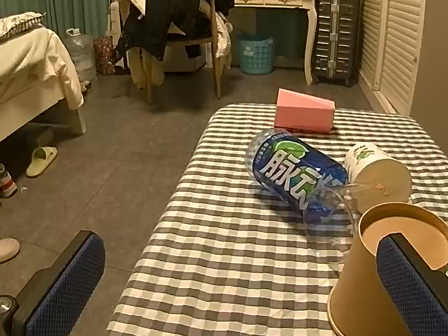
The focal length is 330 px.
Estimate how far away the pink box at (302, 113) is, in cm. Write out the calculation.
Actual span: about 9.6 cm
Opposite edges: (276, 107), (333, 120)
Apparent span = sqrt((333 - 276)^2 + (120 - 107)^2) = 58 px
Depth = focal length * actual span / apparent span = 330 * 9.6 / 58 = 54.6 cm
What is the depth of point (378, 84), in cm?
196.1
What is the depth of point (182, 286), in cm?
26.0
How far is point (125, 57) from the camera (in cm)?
258.3
